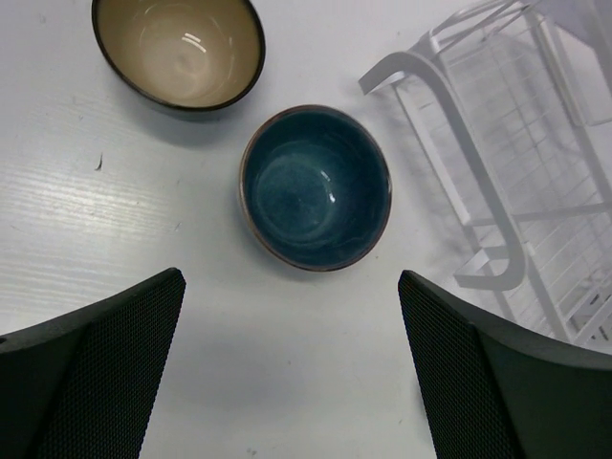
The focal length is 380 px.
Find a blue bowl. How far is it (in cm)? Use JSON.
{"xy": [316, 182], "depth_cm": 37.4}
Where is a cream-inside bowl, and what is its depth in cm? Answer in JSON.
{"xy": [192, 54], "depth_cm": 33.0}
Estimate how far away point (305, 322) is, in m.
0.37
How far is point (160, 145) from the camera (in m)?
0.32
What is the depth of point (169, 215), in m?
0.32
